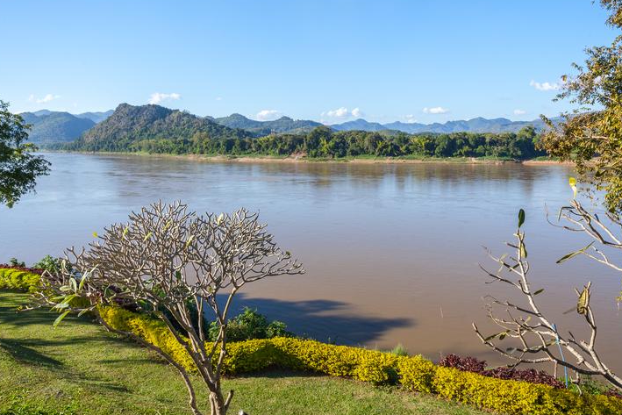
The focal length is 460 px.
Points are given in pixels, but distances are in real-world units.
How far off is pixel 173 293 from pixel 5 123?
15031mm

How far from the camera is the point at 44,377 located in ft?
29.3

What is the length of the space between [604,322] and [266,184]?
4434cm

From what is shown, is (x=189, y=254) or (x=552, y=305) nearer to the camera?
(x=189, y=254)

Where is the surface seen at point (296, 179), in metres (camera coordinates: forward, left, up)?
(61.82, 1.89, 3.82)

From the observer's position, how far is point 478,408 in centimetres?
875

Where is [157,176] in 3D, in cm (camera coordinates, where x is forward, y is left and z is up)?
(6454, 2079, 432)

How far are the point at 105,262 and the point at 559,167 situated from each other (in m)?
82.0

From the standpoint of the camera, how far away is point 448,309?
15.4 metres

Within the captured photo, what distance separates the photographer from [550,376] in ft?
31.0

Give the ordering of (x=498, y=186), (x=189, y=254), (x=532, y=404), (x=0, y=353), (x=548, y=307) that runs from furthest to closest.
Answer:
(x=498, y=186) > (x=548, y=307) > (x=0, y=353) > (x=532, y=404) > (x=189, y=254)

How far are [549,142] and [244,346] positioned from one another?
958 cm

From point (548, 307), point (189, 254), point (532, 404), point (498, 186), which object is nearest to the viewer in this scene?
point (189, 254)

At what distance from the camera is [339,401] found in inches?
359

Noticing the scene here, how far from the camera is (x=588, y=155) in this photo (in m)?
12.3

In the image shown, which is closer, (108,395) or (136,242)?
(136,242)

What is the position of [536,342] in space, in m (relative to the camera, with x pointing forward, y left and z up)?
(12.84, -6.27, -3.73)

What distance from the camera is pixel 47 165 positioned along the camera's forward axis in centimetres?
2073

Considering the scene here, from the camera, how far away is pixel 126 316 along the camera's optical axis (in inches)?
509

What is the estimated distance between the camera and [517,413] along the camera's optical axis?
27.6ft

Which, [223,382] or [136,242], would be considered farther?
[223,382]

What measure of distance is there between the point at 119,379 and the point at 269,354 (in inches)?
120

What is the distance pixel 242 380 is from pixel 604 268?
1846cm
